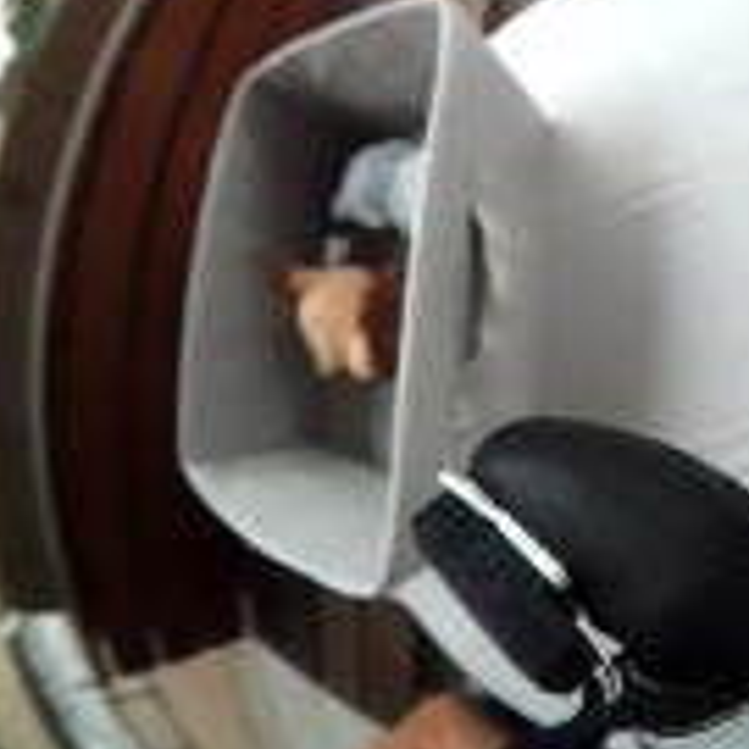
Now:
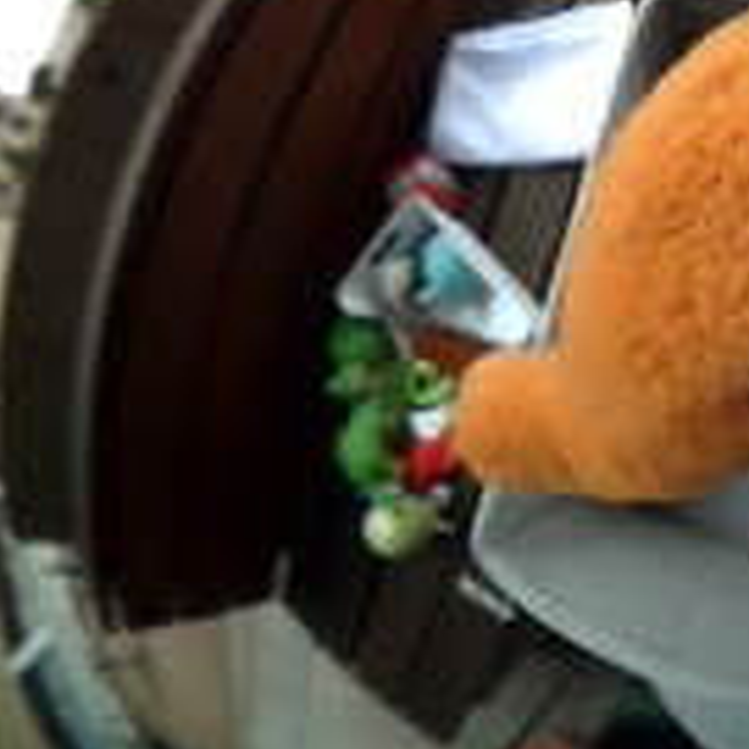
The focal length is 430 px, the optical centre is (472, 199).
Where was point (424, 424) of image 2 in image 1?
hidden
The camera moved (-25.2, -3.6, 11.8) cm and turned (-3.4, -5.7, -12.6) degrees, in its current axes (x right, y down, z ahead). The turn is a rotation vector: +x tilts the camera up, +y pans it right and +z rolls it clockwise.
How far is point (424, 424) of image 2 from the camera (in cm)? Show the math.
In image 1: hidden, so can't triangulate
Depth ≈ 70.7 cm
